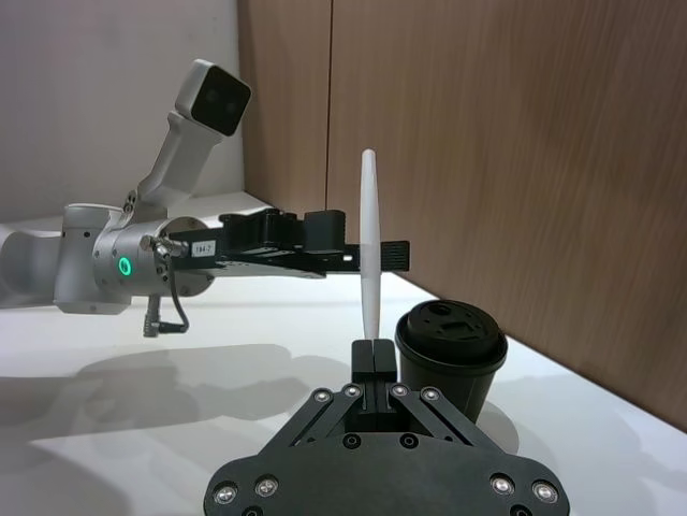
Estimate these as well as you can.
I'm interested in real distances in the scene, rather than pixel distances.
The point at [98, 178] and the point at [354, 34] sit about 0.59 meters from each other.
From the point at [668, 338] to the point at [321, 405] it is 0.39 meters.
The depth of the point at [354, 34] is 0.62 meters.
